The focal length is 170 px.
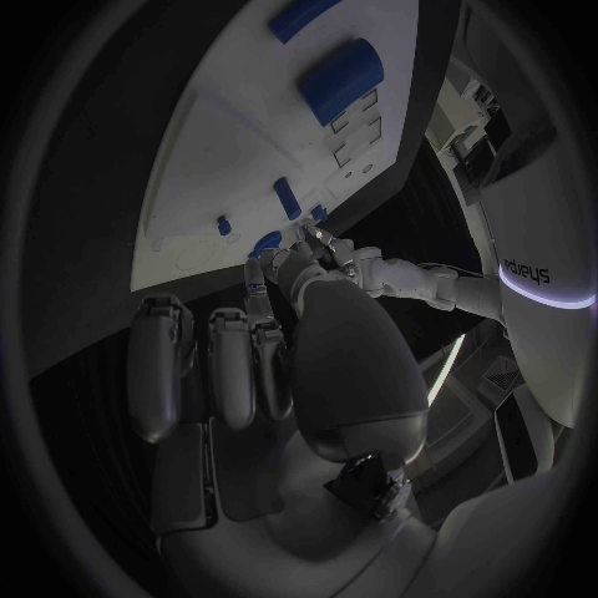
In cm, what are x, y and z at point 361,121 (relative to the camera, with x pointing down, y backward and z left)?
(-15.1, -13.2, -7.1)

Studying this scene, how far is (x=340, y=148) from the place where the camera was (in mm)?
156

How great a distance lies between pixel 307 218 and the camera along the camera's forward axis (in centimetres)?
33.4

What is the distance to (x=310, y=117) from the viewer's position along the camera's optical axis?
0.123 metres

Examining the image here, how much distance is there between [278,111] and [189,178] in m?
0.082

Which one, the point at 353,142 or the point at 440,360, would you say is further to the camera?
the point at 440,360

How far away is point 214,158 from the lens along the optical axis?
0.323ft

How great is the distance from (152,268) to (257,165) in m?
0.161

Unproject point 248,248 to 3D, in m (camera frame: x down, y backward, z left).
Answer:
(-0.075, -0.302, 0.087)

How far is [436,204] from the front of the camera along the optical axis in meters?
0.941

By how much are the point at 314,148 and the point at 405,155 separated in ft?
0.976

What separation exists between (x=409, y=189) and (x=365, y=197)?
985 millimetres

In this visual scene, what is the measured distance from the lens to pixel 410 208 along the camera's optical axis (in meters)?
1.046

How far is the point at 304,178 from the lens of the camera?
210 mm

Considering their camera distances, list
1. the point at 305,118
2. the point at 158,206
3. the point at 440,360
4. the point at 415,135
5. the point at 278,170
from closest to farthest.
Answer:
the point at 158,206 < the point at 305,118 < the point at 278,170 < the point at 415,135 < the point at 440,360

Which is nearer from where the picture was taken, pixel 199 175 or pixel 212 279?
pixel 199 175

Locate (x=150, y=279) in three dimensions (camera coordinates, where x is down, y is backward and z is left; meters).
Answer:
(-0.020, -0.174, 0.194)

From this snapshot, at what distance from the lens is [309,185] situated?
230 millimetres

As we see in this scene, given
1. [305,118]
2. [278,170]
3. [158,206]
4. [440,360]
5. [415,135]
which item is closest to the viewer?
[158,206]

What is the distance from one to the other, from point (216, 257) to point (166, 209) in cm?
15.2

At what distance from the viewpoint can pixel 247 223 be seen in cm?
21.6

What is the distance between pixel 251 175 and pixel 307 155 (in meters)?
0.077

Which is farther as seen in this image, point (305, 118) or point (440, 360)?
point (440, 360)
